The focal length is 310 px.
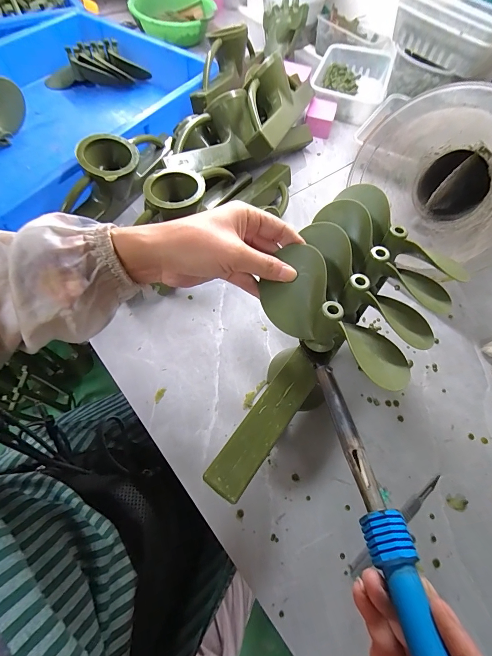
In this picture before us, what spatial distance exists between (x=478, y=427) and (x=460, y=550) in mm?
136

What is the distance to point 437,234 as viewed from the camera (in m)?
0.466

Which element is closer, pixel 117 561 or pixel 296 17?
pixel 117 561

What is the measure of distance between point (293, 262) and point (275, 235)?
30mm

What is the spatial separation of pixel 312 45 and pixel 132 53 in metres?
0.464

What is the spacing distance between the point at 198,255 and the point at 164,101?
16.88 inches

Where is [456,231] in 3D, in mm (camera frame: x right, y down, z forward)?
(303, -139, 450)

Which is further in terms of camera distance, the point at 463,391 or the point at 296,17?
the point at 296,17

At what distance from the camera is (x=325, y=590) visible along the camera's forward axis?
29.3 centimetres

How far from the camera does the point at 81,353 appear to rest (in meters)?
1.076

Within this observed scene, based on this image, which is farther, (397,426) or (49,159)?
(49,159)

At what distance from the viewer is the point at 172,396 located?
0.370 metres

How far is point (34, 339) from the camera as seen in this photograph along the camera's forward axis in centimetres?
26.1

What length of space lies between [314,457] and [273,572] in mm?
113

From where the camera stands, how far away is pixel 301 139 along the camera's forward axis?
56.7 centimetres

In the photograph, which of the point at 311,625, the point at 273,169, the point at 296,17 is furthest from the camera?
the point at 296,17

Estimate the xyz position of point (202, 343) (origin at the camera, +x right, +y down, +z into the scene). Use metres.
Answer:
(-0.056, 0.020, 0.405)

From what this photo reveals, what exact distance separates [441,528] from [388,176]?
1.822 feet

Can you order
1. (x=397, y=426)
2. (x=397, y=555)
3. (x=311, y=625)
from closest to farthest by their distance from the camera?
(x=397, y=555) < (x=311, y=625) < (x=397, y=426)

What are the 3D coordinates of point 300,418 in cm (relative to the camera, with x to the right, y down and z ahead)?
(6.4, 10.6, 36.6)

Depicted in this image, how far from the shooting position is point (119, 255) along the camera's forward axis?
0.248 meters

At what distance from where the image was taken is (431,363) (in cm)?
41.0

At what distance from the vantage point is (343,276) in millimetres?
297
